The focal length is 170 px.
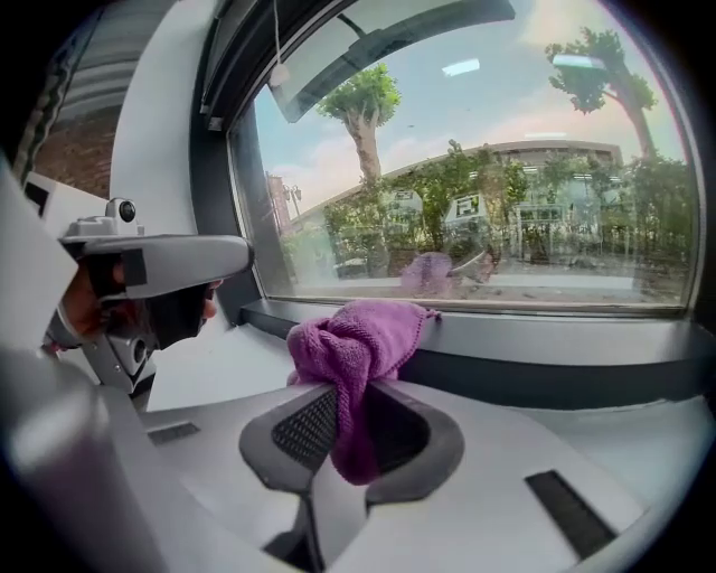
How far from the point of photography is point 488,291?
0.535 feet

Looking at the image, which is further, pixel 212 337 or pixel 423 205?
pixel 212 337

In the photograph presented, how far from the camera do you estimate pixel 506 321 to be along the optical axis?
0.130 metres

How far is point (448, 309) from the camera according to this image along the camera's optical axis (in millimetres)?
185

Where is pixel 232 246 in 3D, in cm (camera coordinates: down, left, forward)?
(-2.6, 7.3, 8.4)

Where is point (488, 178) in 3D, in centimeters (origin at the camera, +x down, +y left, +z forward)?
(-11.5, -13.4, 12.7)

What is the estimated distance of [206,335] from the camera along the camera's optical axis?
383 millimetres

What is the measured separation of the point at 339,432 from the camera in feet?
0.287

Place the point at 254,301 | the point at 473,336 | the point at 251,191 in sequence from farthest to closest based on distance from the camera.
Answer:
the point at 254,301 > the point at 251,191 > the point at 473,336

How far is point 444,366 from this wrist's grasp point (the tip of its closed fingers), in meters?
0.081

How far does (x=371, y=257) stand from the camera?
0.249 meters

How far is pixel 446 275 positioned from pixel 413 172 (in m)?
0.130

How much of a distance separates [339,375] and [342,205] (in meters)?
0.240

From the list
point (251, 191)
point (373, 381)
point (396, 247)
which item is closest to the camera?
point (373, 381)

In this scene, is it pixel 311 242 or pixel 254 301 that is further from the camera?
pixel 254 301

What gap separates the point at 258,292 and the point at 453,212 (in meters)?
0.524

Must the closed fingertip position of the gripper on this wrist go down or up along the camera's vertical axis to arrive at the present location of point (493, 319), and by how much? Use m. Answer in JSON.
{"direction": "up", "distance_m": 0.025}

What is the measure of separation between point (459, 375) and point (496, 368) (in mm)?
30

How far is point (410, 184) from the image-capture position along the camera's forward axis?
17.9 cm

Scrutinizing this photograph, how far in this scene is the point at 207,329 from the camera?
0.387 meters

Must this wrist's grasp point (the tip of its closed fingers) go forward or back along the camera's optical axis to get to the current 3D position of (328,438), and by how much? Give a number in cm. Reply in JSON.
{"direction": "back", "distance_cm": 2.7}

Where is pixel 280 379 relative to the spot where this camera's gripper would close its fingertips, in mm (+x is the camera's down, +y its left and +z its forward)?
(72, 101, 104)

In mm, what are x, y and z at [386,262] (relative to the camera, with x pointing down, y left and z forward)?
(-41, -42, 236)

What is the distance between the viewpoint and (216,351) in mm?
327

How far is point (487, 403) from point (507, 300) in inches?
4.41

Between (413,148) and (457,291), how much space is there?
18.0cm

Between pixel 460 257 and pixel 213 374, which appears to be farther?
pixel 213 374
